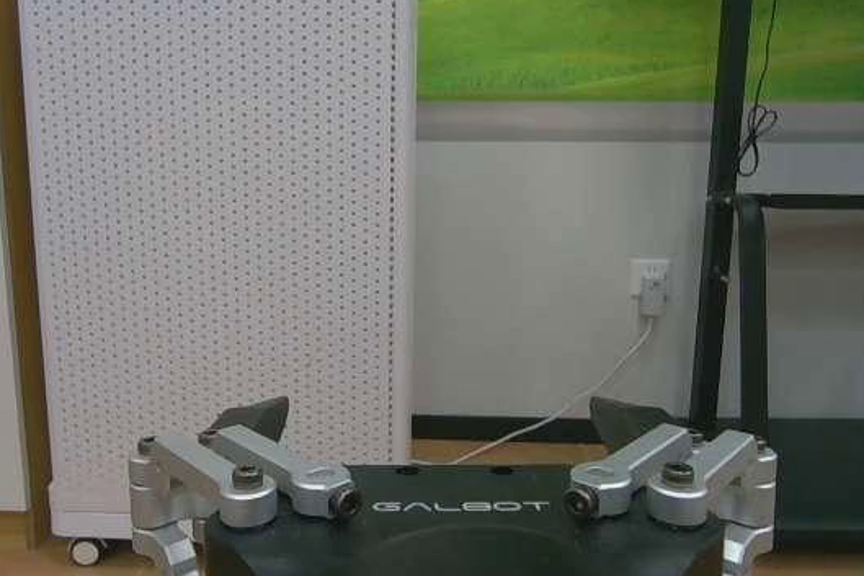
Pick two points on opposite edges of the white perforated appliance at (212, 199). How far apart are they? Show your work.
Physical size ≈ 54.4 cm
Edges: (33, 199), (410, 199)
Apparent size = 410 - 33 = 377 px
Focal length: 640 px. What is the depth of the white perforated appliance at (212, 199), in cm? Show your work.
Distance = focal length · physical size / apparent size = 640 · 54.4 / 377 = 92.4 cm
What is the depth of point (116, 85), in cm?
88.6
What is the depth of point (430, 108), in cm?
138.2
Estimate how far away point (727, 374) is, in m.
1.436
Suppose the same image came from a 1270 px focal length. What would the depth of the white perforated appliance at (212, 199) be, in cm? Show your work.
Distance = focal length · physical size / apparent size = 1270 · 54.4 / 377 = 183.3 cm
